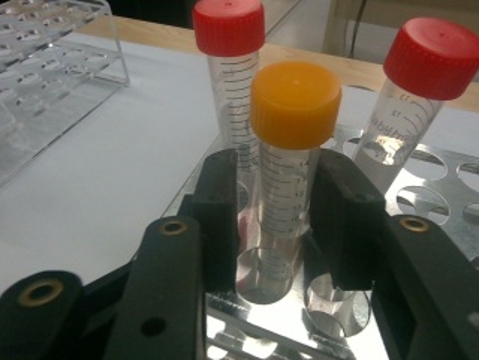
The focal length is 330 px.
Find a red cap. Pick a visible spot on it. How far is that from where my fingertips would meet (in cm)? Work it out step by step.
Where the fingertips would meet: pixel (276, 198), depth ≈ 11.2 cm
Red cap: pixel (437, 54), depth ≈ 7.3 cm
Ahead = object depth - fingertip depth = 7.3 - 11.2 = -3.9 cm
Right of the fingertips ≈ 3.4 cm
Down from the fingertips ≈ -3.5 cm
Distance = √(ahead² + right² + down²) = √((-3.9)² + 3.4² + (-3.5)²) = 6.2 cm
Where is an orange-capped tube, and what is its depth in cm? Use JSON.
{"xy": [297, 89], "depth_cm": 7.1}
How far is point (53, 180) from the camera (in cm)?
22.5
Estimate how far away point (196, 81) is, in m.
0.315
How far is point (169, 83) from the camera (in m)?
0.313
